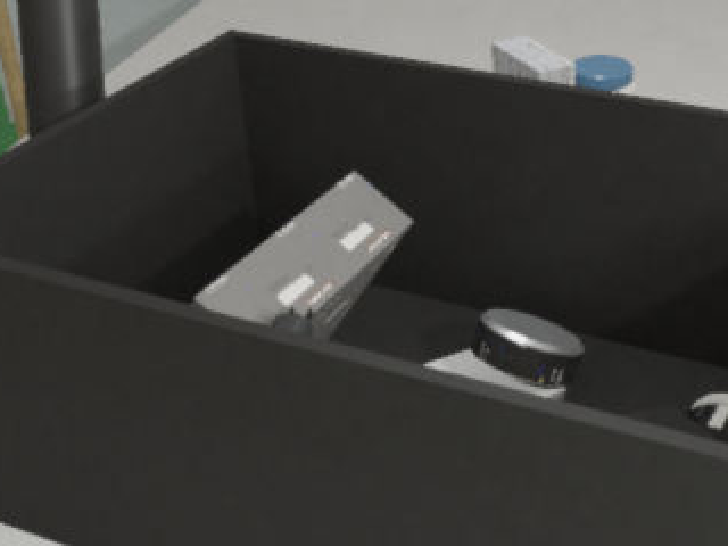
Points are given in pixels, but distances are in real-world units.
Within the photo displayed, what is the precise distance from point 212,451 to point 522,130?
0.393 metres

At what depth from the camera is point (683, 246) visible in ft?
3.243

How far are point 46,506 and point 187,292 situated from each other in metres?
0.293

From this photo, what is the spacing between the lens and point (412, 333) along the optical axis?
3.596 feet

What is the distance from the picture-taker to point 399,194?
110.7 cm

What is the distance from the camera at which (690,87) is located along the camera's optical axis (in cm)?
154.0

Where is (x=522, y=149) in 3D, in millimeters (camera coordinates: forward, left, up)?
(1023, -126, 99)

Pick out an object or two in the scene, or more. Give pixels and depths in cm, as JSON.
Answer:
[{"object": "can", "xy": [526, 349], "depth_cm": 95.5}]

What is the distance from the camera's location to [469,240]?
1091 millimetres

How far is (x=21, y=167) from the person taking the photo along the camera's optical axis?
3.052ft

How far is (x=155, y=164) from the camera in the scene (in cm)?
106.0

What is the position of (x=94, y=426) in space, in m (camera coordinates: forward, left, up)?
(0.814, 0.166, -0.096)

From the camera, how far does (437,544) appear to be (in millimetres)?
710
